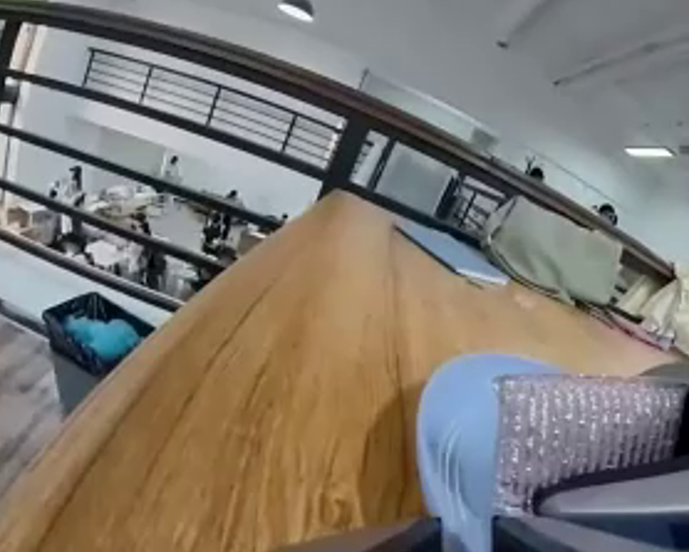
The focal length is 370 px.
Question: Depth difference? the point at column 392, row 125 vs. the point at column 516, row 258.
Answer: 8.3 in.

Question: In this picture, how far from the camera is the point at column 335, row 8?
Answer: 200.2 in.

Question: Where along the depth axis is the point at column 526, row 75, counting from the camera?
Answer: 194.5 in.

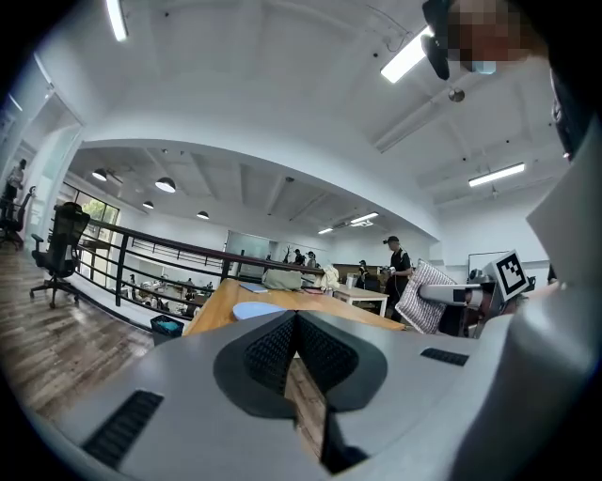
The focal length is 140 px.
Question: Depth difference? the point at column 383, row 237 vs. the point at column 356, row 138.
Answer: 109.4 in.

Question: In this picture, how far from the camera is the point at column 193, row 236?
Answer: 205.2 in.

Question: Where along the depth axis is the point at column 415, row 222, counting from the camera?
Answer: 102.9 in.

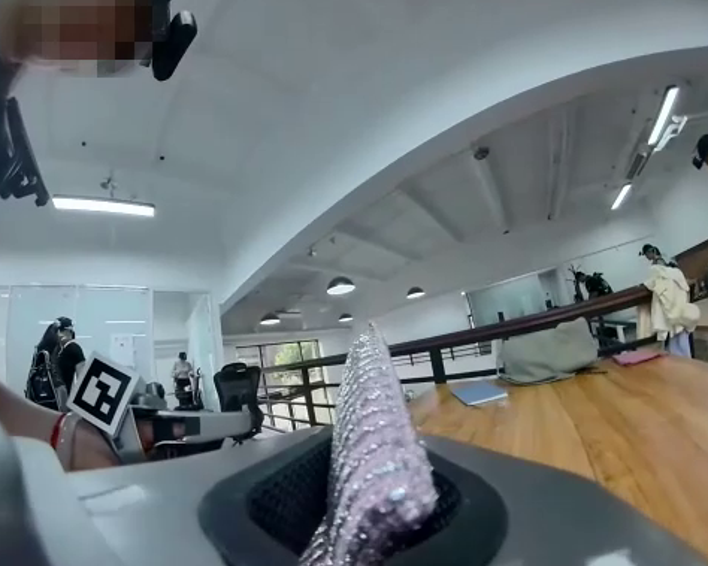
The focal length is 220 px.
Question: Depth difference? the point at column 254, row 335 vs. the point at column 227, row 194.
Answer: 97.8 in.

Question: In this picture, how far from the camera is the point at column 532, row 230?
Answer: 184.4 in.

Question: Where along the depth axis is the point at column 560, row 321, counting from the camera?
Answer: 30.3 in.

